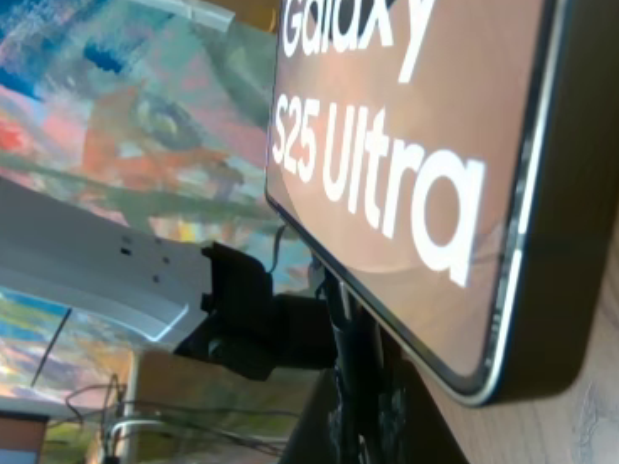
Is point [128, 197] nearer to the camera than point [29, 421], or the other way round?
Point [128, 197].
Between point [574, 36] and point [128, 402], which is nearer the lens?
Point [574, 36].
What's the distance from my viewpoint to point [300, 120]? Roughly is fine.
About 3 in.
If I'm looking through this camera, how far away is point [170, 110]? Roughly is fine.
About 39 in.
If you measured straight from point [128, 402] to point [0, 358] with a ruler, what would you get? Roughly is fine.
About 17 in.
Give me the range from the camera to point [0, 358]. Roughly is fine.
About 65 in.
